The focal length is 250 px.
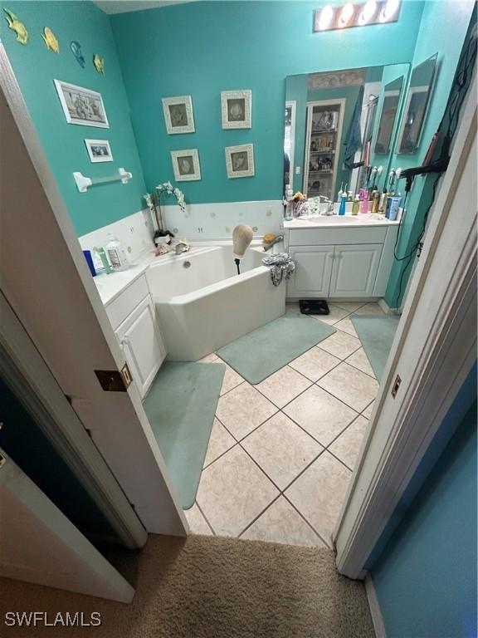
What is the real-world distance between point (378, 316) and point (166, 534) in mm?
2469

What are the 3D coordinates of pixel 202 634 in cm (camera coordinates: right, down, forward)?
(-13, 115, 90)

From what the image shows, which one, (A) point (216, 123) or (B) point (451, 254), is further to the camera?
(A) point (216, 123)

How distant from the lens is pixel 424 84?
1.92m

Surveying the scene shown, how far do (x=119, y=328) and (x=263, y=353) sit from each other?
1186 mm

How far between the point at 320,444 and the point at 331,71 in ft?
10.0

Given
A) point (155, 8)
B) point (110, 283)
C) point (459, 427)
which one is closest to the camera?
point (459, 427)

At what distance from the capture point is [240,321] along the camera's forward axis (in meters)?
2.32

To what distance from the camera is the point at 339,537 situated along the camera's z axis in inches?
40.2

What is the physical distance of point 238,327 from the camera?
2334mm

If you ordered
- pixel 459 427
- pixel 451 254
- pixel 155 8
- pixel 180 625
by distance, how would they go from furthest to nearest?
pixel 155 8
pixel 180 625
pixel 459 427
pixel 451 254

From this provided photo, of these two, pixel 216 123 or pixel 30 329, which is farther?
pixel 216 123

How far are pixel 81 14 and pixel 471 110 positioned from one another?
113 inches

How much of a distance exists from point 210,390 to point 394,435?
4.69 feet

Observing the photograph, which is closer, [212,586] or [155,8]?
[212,586]

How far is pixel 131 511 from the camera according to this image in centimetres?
102

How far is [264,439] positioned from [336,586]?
26.5 inches

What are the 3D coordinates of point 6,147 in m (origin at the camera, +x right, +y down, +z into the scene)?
(-0.37, -0.27, 0.40)

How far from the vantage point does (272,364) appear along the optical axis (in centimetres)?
207

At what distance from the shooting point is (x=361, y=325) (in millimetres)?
2438

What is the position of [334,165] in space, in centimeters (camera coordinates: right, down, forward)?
(101, -161, 261)

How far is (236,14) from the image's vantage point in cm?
210

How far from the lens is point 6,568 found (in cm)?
85
